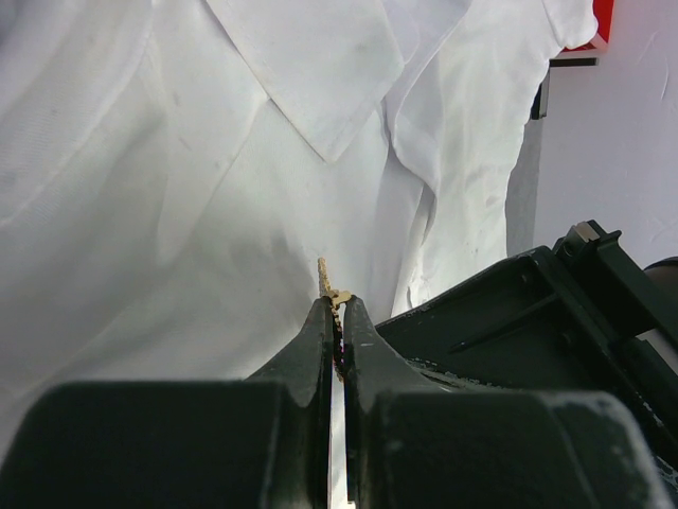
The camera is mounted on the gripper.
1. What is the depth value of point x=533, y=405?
About 0.033 m.
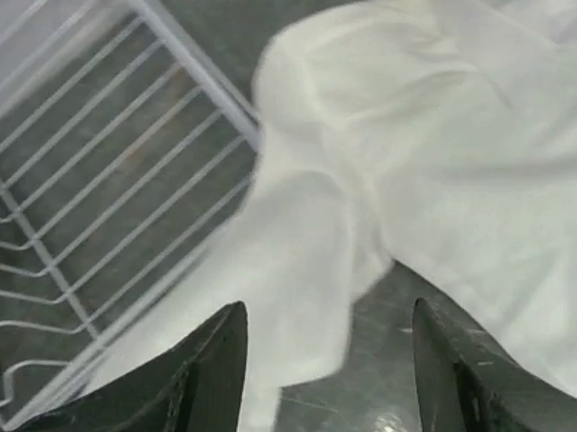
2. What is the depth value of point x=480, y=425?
About 0.078 m.
